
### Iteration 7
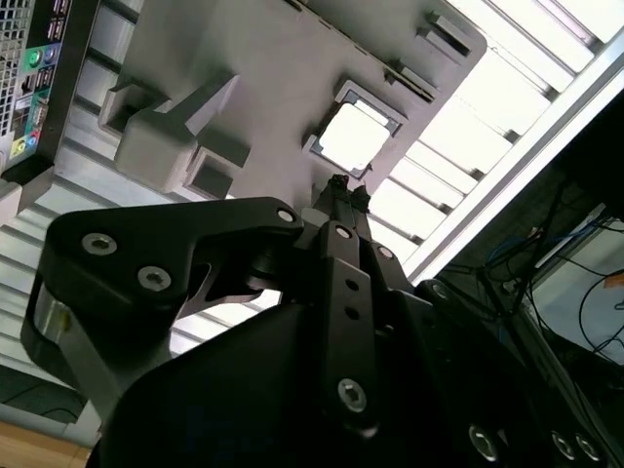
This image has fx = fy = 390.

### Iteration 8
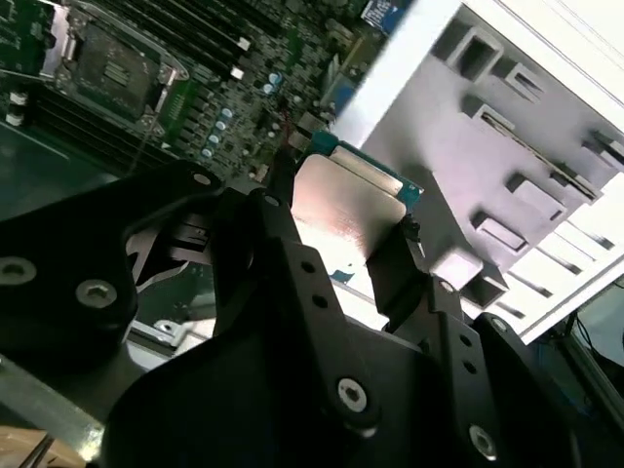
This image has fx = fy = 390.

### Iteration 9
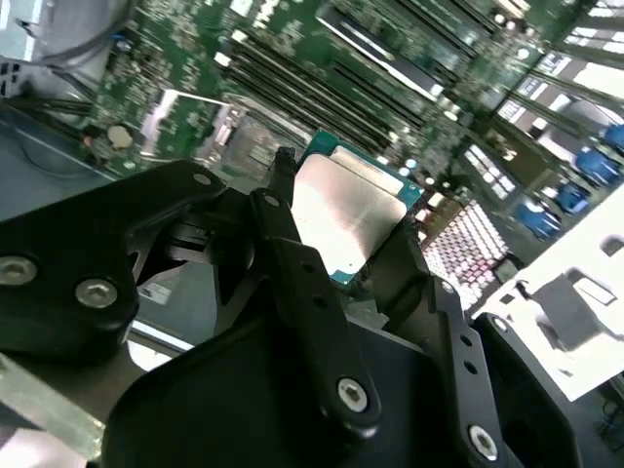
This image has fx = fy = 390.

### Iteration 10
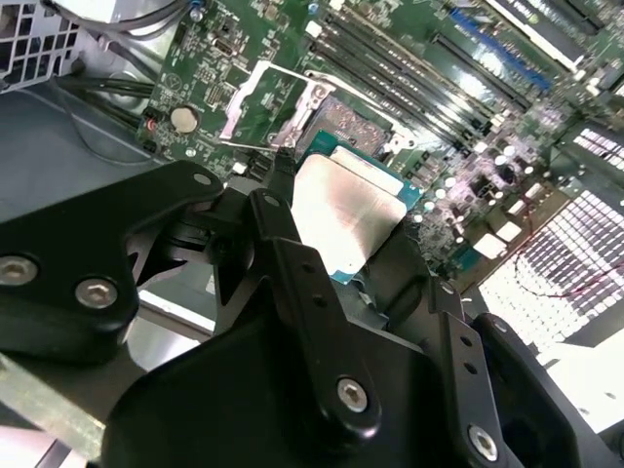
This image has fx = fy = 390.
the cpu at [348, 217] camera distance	144 mm.
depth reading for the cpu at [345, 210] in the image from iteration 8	142 mm.
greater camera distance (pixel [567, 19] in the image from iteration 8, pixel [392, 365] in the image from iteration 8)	Pixel [567, 19] in the image from iteration 8.
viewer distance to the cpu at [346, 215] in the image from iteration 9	146 mm.
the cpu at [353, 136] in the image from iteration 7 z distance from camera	292 mm.
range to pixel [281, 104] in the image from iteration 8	320 mm.
